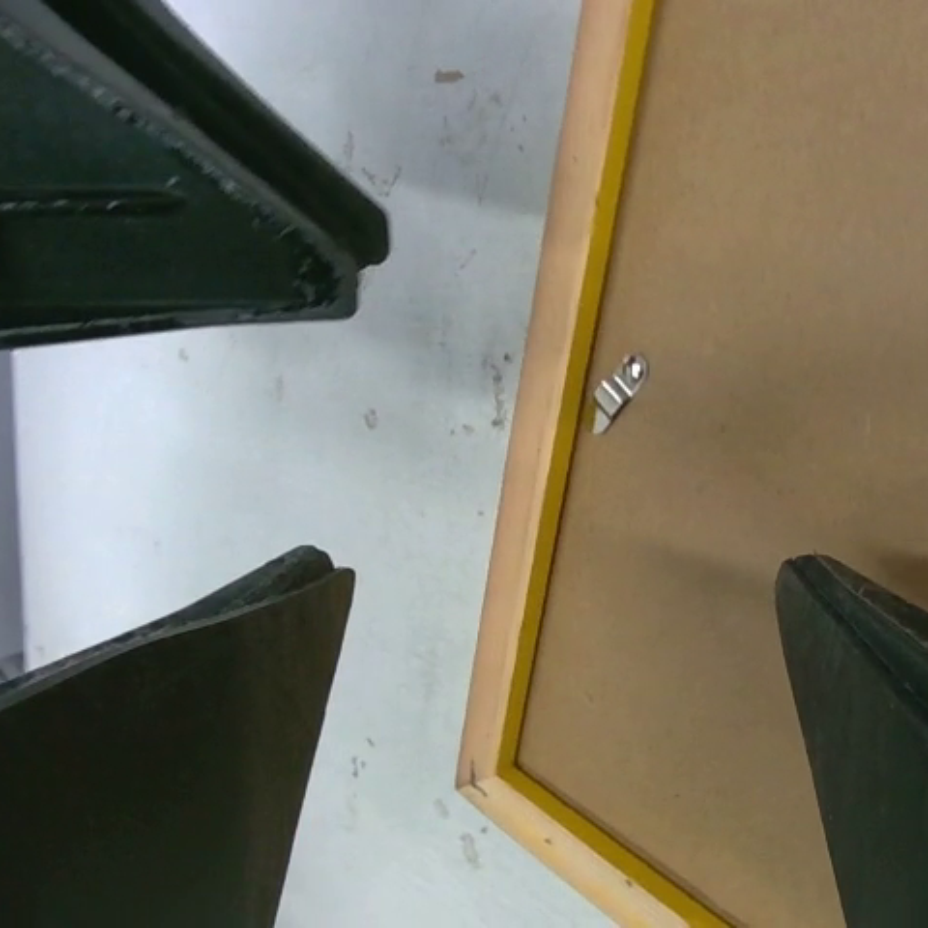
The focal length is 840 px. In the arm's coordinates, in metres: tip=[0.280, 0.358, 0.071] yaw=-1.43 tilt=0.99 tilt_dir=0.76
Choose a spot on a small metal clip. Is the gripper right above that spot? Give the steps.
Small metal clip: pixel (613, 391)
Where the gripper would land: (715, 523)
Offset right in the picture ≈ -0.027 m
Offset up in the picture ≈ 0.028 m
Picture right, in the arm's axes = (cos(yaw), sin(yaw)) = (cos(-1.43), sin(-1.43)) = (0.140, -0.990)
Picture up, in the arm's axes = (-sin(yaw), cos(yaw)) = (0.990, 0.140)
Move = offset right × picture right + offset up × picture up = -0.027 × (0.140, -0.990) + 0.028 × (0.990, 0.140) = (0.024, 0.031) m
New position = tip + move = (0.280, 0.358) + (0.024, 0.031) = (0.304, 0.389) m
Length of the move = √(0.024² + 0.031²) = 0.039 m
Lined up (within 0.02 m)? 0.039 ≥ 0.02, so no
